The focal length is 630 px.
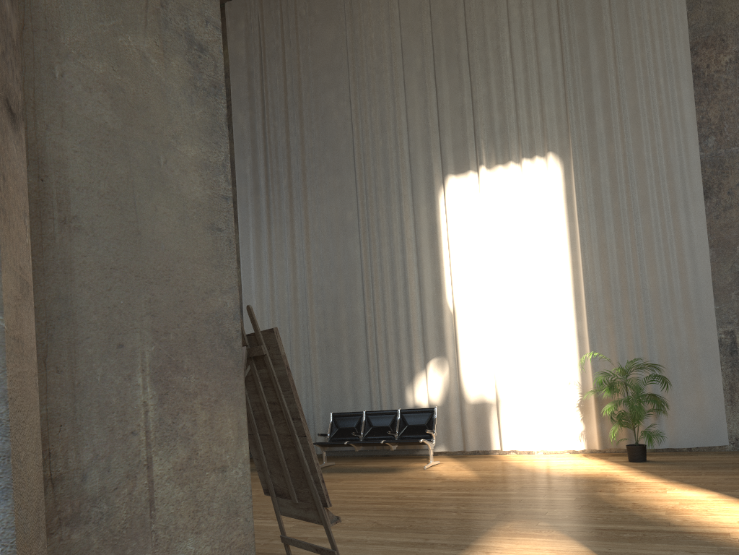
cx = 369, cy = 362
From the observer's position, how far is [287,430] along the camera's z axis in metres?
3.31

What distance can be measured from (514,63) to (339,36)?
10.7 ft

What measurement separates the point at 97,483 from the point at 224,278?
107cm

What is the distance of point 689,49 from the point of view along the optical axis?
8.53 m

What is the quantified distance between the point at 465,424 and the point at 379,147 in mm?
4821

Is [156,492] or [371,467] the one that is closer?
[156,492]

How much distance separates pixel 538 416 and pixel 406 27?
21.8 ft

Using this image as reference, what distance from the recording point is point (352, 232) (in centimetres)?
1085

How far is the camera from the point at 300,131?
37.0 feet

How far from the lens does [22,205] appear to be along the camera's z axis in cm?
133

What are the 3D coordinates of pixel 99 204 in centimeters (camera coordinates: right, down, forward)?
(-96, -56, 225)

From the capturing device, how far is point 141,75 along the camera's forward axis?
97.5 inches

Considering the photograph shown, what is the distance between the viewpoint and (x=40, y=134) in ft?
6.76

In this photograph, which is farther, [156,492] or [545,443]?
[545,443]

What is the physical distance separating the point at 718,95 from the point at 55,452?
372 inches

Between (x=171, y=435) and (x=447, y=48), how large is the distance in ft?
31.1

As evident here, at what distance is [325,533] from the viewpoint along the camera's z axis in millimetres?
5353

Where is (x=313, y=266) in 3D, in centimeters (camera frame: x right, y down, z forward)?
(-99, -172, 1124)

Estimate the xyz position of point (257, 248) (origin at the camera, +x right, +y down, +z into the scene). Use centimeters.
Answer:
(-208, -213, 1175)

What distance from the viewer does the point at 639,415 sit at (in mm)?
7933

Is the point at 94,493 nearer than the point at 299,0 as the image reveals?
Yes

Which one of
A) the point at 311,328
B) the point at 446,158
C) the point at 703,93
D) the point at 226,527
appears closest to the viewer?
the point at 226,527

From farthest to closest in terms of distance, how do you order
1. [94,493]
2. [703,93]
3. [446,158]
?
[446,158]
[703,93]
[94,493]
